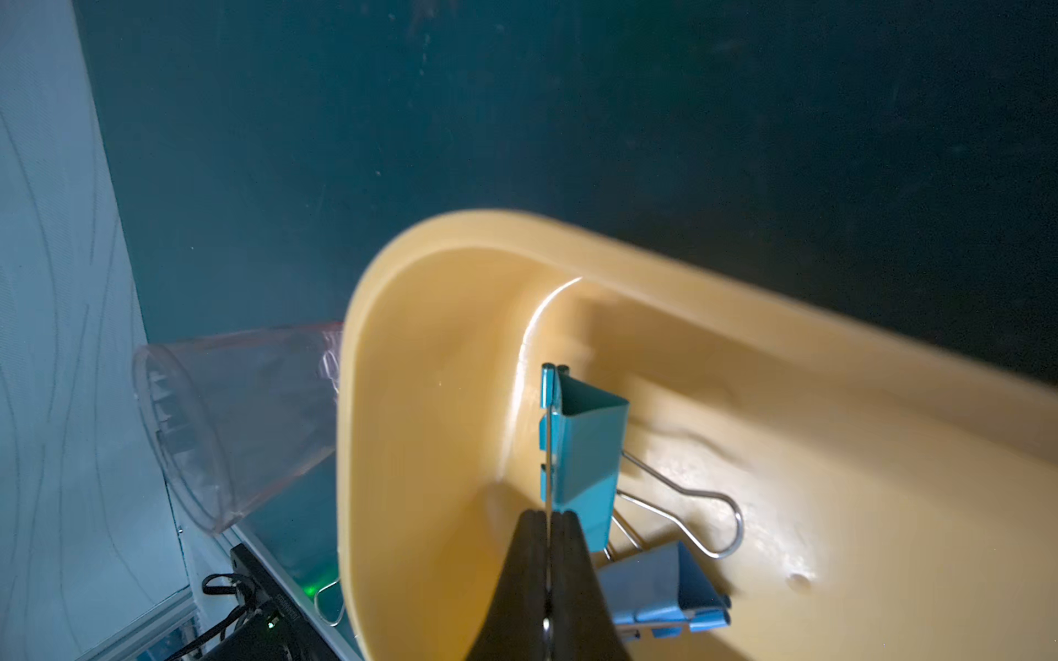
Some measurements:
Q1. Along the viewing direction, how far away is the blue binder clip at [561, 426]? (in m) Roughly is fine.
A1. about 0.10 m

